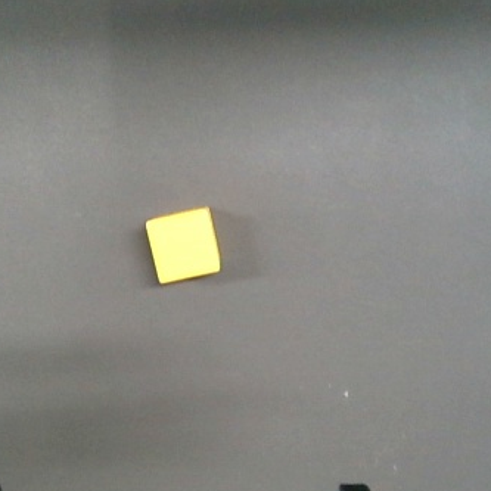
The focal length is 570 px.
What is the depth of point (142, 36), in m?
0.468
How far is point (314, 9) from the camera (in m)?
0.458
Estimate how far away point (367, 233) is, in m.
0.490
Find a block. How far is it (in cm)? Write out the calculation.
Location: (185, 248)
Edge pixels: (177, 212), (190, 277)
Size in the image = √((190 - 177)² + (277 - 212)²) = 66 px
True size ≈ 5.2 cm
Distance from the camera = focal length · true size / size in the image = 570 · 5.2 / 66 = 44.9 cm
